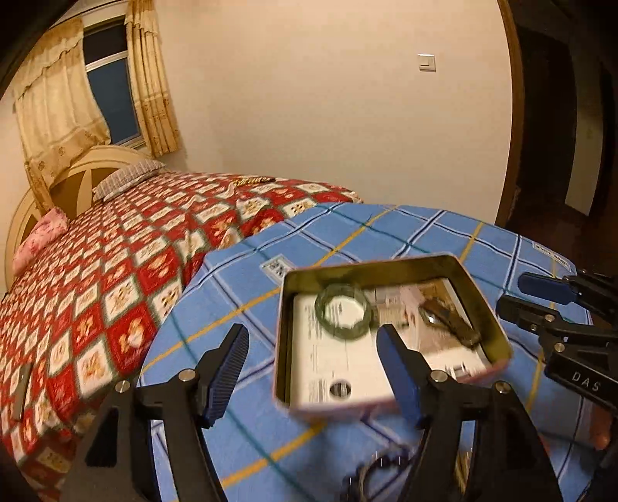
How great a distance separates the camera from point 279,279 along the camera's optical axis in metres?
0.308

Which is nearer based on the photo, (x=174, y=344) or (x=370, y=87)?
(x=174, y=344)

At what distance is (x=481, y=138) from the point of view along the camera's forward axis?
809 mm

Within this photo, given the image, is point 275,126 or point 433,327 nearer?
point 433,327

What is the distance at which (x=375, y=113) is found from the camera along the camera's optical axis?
108.9cm

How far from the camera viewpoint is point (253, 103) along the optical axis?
1529mm

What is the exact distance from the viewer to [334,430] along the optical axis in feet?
0.529

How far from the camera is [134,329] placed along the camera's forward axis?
10.97 inches

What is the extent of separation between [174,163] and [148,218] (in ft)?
5.391

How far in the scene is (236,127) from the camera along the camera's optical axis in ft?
5.916

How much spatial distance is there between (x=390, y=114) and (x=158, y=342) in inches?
53.65

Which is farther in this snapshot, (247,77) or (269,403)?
(247,77)

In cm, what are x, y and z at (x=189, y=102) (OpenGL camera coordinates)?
(-117.5, 157.6, -166.7)

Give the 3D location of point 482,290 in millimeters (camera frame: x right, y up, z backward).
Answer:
(219, -32, -245)

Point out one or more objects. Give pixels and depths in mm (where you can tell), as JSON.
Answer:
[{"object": "green bangle", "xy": [343, 314]}, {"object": "blue plaid cloth", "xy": [240, 309], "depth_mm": 271}, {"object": "open tin box", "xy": [498, 328], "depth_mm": 158}]

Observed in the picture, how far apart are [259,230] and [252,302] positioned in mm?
201

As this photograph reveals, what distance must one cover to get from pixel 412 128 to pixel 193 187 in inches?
43.19

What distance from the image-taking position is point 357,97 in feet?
3.563
